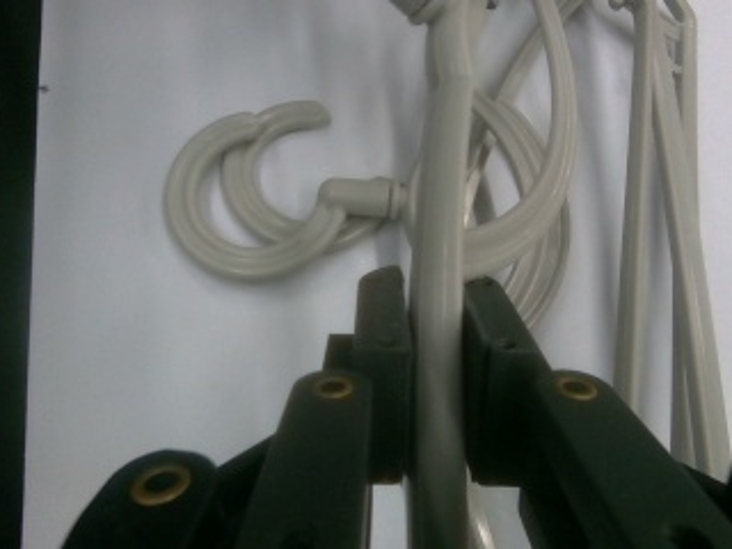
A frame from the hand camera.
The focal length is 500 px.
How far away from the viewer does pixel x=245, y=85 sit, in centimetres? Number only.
20.3
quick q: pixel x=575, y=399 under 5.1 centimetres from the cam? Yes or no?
No.
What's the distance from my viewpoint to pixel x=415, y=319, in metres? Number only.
0.092
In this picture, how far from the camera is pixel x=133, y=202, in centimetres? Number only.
18.0
